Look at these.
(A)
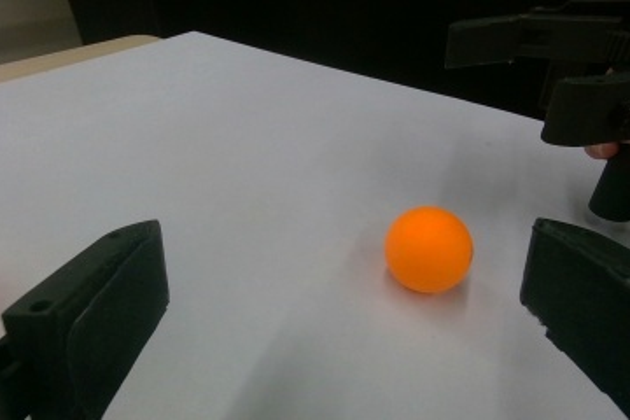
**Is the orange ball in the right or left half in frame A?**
right

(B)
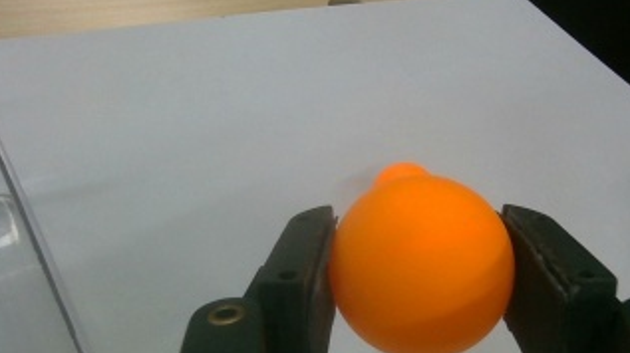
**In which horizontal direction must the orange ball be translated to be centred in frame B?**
left

